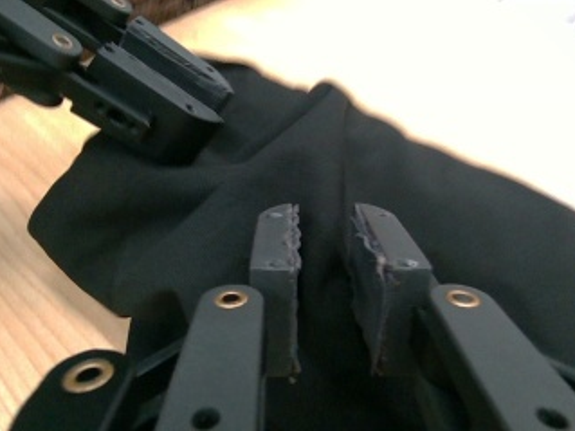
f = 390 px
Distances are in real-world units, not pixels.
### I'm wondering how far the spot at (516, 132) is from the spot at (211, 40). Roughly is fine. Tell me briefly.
The distance is about 23 cm.

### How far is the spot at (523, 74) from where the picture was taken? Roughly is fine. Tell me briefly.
Looks like 26 cm.

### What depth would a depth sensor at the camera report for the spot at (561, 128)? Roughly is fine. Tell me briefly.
It's about 22 cm away.

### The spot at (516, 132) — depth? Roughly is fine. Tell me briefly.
22 cm.

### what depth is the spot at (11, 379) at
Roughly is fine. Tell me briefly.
The spot at (11, 379) sits about 16 cm away.

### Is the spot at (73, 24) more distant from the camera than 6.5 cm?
Yes

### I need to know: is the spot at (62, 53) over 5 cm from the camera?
Yes

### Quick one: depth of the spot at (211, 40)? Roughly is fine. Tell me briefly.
The spot at (211, 40) sits about 30 cm away.

